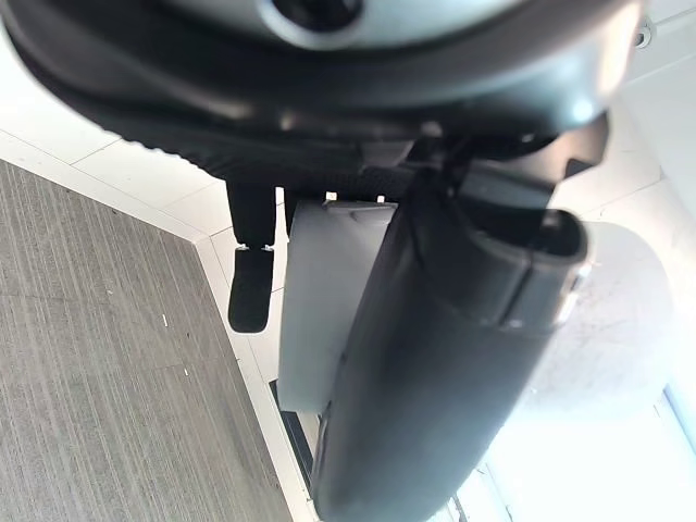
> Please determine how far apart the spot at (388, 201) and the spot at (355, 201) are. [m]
0.011 metres
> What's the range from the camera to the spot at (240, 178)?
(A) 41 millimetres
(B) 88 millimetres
B
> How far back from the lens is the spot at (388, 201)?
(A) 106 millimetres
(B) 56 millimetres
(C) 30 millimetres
A
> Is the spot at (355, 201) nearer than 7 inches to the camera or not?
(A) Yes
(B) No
A
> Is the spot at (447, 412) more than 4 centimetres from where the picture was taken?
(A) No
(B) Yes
B
